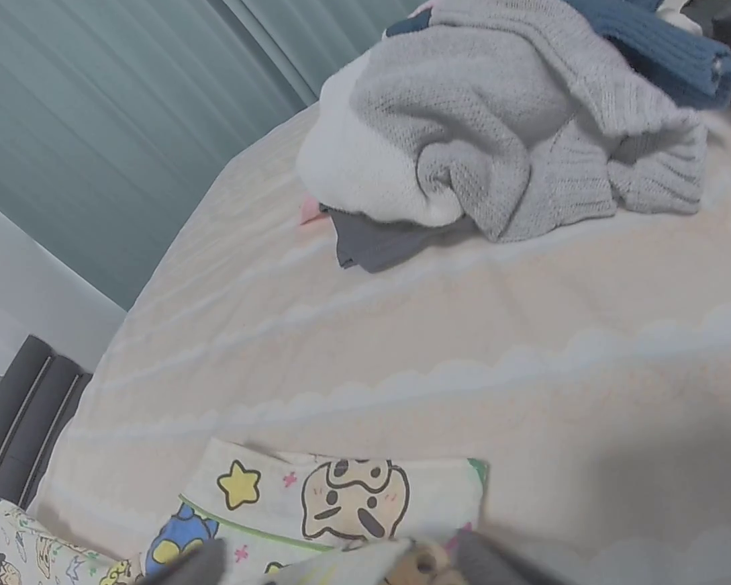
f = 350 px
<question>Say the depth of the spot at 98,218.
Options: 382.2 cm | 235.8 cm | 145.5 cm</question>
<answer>145.5 cm</answer>
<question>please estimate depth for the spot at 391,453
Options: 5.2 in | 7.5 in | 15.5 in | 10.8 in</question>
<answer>5.2 in</answer>
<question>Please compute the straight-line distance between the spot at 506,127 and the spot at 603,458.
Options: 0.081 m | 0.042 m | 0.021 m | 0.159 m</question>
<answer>0.159 m</answer>
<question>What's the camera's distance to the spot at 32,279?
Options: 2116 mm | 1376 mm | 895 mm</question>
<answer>1376 mm</answer>
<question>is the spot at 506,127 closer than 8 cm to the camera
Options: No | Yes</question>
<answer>No</answer>
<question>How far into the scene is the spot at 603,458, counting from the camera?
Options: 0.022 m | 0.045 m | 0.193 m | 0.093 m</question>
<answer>0.093 m</answer>
